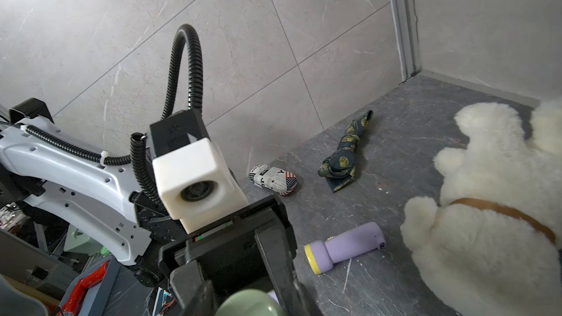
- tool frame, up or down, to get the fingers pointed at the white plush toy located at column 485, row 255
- Down.
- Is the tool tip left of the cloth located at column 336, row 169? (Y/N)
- Y.
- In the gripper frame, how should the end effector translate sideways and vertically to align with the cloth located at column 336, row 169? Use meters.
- Right 0.174 meters; down 0.129 meters.
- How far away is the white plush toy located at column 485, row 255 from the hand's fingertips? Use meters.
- 0.244 meters.
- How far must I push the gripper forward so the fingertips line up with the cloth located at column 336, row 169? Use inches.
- 14.2 inches.
